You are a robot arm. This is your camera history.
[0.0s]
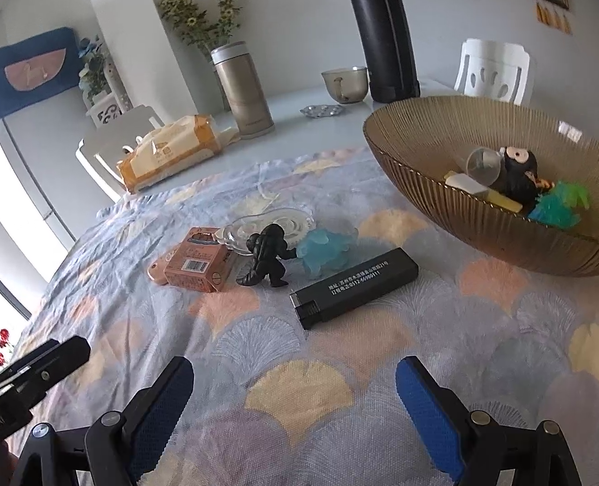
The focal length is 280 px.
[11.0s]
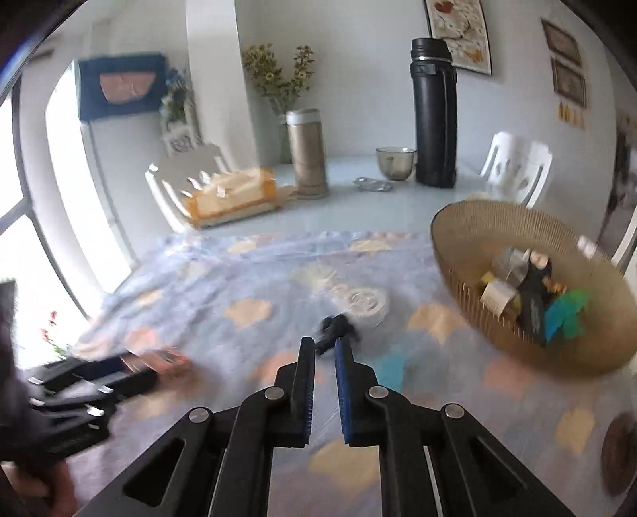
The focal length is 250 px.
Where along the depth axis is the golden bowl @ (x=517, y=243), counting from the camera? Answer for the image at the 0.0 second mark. ~10.5 cm
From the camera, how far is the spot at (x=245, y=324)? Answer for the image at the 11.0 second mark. ~23.6 cm
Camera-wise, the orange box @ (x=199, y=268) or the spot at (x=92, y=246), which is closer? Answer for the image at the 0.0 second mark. the orange box @ (x=199, y=268)
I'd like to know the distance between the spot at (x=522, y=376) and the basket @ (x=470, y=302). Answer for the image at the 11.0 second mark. ~10.0 cm
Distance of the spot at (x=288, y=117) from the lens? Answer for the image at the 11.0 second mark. ~41.0 cm
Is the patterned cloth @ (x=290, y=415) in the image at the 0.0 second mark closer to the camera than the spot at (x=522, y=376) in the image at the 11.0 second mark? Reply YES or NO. YES
